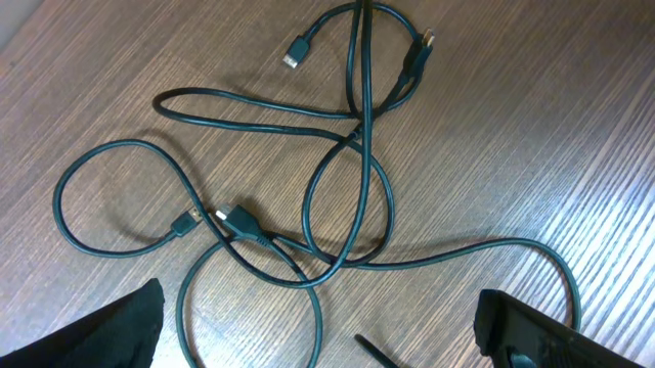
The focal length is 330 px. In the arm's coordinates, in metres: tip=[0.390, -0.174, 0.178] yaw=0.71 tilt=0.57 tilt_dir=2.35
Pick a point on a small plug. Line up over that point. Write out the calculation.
Small plug: pixel (299, 49)
Where the gripper would land: (333, 257)
Error right in the picture ≈ -0.032 m
Error up in the picture ≈ 0.182 m
Picture right, in the arm's axes = (cos(yaw), sin(yaw)) = (cos(0.71), sin(0.71)) = (0.758, 0.652)
Picture up, in the arm's axes = (-sin(yaw), cos(yaw)) = (-0.652, 0.758)
Move = error right × picture right + error up × picture up = -0.032 × (0.758, 0.652) + 0.182 × (-0.652, 0.758) = (-0.143, 0.117) m
Goal = tip + move = (0.390, -0.174) + (-0.143, 0.117) = (0.247, -0.057) m
Length of the move = √((-0.143)² + 0.117²) = 0.185 m
Lined up to begin with (within 0.02 m)? 0.185 ≥ 0.02, so no
